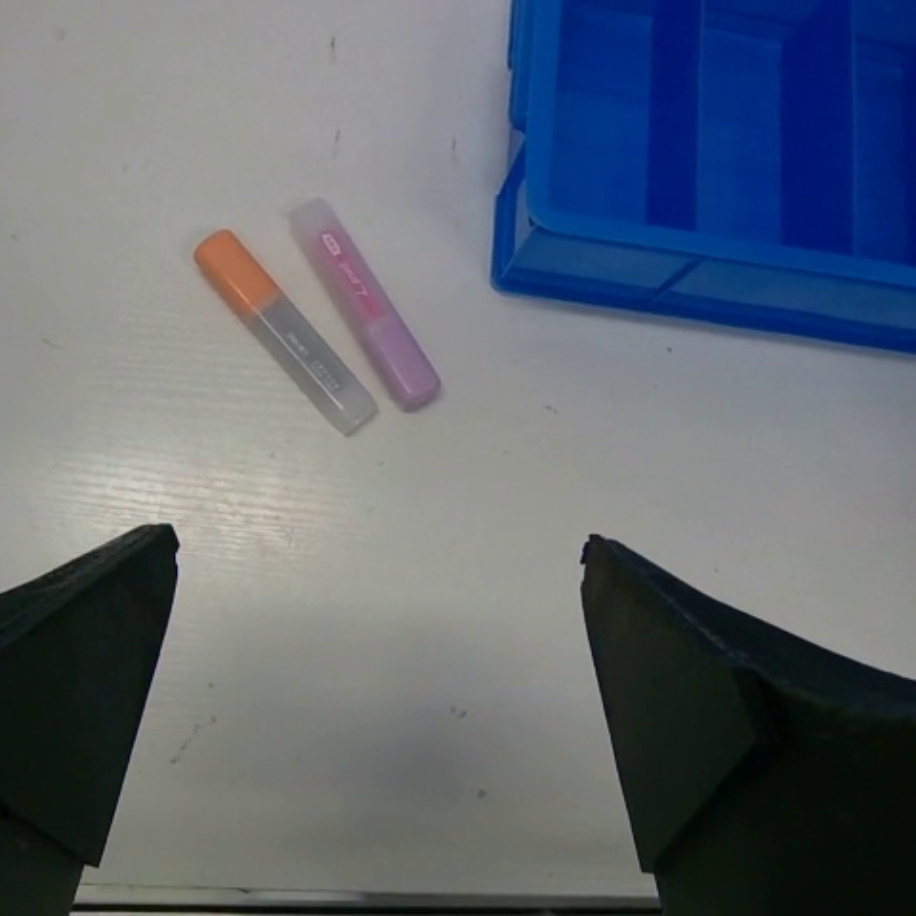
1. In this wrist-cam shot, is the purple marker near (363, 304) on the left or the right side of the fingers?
left
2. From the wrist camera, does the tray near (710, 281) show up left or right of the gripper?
right
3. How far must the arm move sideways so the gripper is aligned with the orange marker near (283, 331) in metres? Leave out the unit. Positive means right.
-0.055
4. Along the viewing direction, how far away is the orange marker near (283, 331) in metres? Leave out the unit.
0.365
